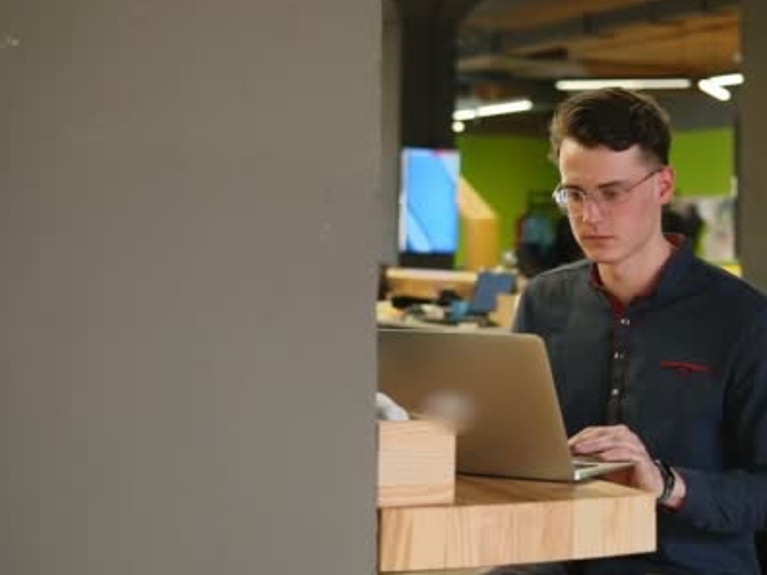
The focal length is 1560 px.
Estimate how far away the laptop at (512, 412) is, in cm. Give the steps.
Opposite edges: (376, 331), (616, 469)
Physical size ≈ 38.6 cm
Size in pixels = sqrt((616 - 376)^2 + (469 - 331)^2) = 277 px
Depth = focal length * physical size / size in pixels = 1560 * 38.6 / 277 = 217.4 cm
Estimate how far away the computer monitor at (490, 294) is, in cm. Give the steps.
Opposite edges: (467, 313), (514, 275)
Physical size ≈ 34.0 cm
Size in pixels = sqrt((514 - 467)^2 + (313 - 275)^2) = 60 px
Depth = focal length * physical size / size in pixels = 1560 * 34.0 / 60 = 884.0 cm
